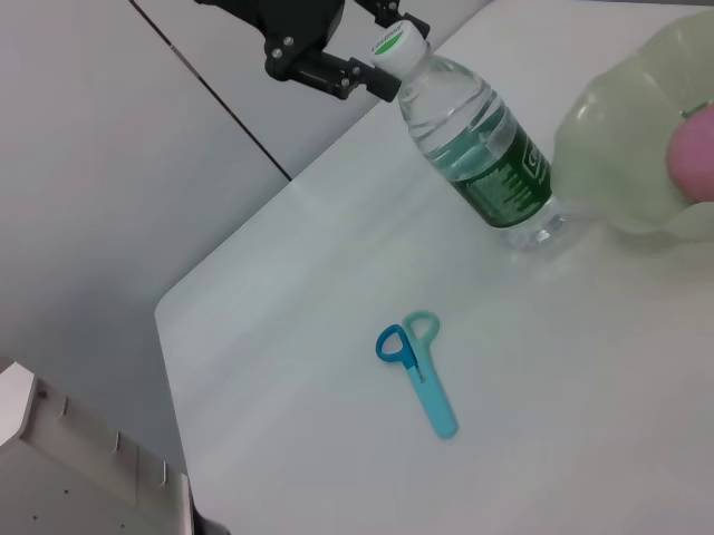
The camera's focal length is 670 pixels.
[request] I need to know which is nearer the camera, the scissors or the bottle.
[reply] the bottle
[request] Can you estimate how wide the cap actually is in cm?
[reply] ~2.9 centimeters
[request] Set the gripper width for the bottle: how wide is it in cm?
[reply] ~5.8 centimeters
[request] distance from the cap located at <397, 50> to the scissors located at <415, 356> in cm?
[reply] ~21.1 centimeters
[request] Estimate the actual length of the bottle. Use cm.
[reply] ~17.1 centimeters
